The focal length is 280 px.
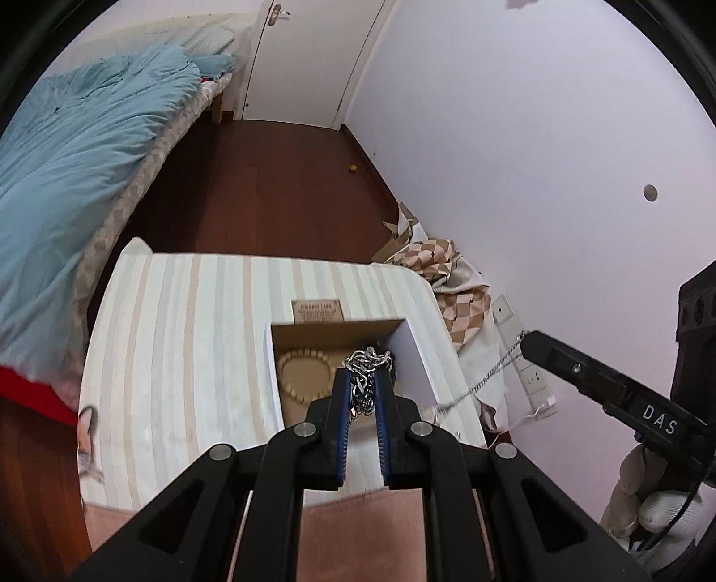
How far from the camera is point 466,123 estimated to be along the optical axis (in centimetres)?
90.6

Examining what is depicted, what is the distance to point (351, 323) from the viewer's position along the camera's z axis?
0.328m

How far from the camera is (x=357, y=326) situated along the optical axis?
339mm

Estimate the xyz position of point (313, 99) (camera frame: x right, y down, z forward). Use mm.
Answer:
(-379, -1688, 1785)

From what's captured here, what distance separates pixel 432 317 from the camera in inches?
18.88

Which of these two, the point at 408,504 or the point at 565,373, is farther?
the point at 408,504

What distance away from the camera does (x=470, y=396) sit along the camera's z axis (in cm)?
40.6

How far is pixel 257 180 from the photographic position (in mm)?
1296

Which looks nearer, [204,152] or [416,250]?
[416,250]

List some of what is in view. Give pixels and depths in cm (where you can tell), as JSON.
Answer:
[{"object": "beaded bracelet", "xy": [294, 362]}, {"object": "thick silver chain", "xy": [365, 362]}, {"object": "striped table", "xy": [178, 357], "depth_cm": 28.6}, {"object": "open cardboard box", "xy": [412, 353], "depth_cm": 34.3}]

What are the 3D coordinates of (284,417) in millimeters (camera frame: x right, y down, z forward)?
(-89, 133, 296)

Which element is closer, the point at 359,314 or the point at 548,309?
the point at 359,314

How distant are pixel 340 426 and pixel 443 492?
0.042 meters

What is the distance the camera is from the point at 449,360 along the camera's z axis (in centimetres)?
43.6

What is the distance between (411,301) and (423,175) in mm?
986

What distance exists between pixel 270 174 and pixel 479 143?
1094mm

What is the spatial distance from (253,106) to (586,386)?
8.174 ft

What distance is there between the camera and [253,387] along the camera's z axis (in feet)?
1.001
